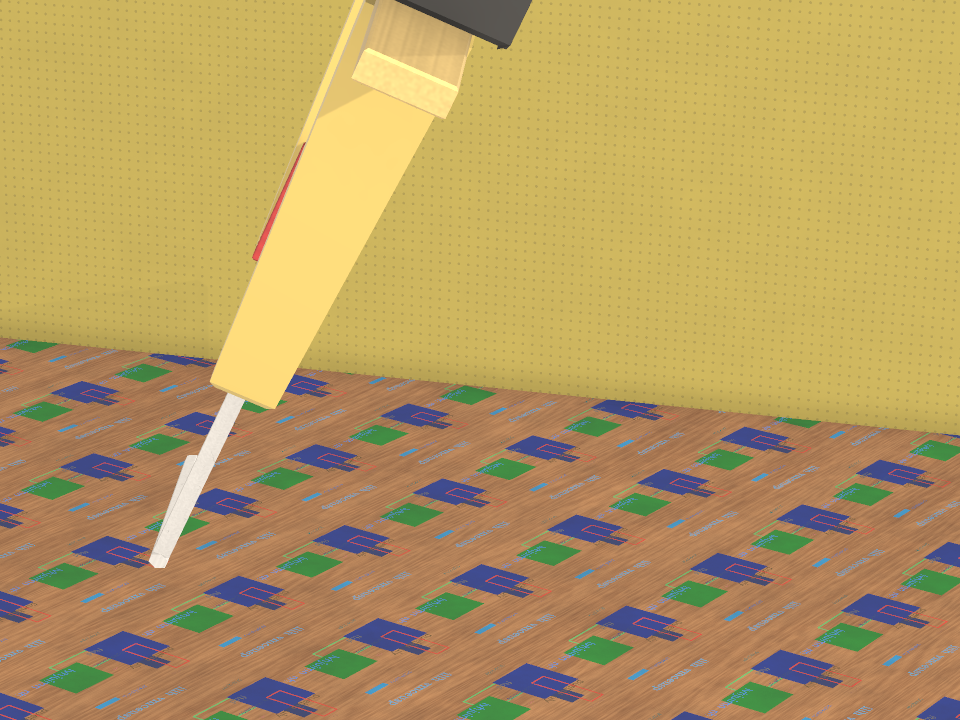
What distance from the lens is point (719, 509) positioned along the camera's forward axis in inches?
143.02

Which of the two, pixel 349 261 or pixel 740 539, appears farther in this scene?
pixel 740 539

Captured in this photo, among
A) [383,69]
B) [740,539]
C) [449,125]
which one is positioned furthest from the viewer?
[449,125]

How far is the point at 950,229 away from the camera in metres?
3.811

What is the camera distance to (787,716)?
10.179 feet

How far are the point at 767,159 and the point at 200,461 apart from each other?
3304 millimetres

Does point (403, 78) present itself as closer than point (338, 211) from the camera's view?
Yes

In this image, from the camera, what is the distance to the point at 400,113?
0.511 m

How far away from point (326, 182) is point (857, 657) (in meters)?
2.773

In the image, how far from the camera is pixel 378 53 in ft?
1.552

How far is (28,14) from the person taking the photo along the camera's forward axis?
4.025 metres

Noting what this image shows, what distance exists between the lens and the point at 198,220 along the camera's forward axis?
4.054 metres

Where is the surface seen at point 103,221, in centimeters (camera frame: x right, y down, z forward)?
(-48.9, -18.0, 408.8)

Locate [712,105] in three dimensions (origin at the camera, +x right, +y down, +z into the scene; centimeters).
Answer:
(28.4, -31.0, 383.8)

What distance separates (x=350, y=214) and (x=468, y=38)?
0.047 m

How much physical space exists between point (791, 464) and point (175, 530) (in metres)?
3.226

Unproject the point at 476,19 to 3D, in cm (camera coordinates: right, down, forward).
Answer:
(-0.1, -5.3, 48.8)

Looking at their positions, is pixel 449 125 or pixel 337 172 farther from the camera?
pixel 449 125

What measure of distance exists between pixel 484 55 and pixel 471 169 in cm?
14.8

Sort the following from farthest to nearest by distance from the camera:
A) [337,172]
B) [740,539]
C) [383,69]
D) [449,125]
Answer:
[449,125]
[740,539]
[337,172]
[383,69]

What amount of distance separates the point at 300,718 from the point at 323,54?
1.135 metres

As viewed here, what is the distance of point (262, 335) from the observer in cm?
54.0

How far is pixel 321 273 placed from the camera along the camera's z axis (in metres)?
0.531
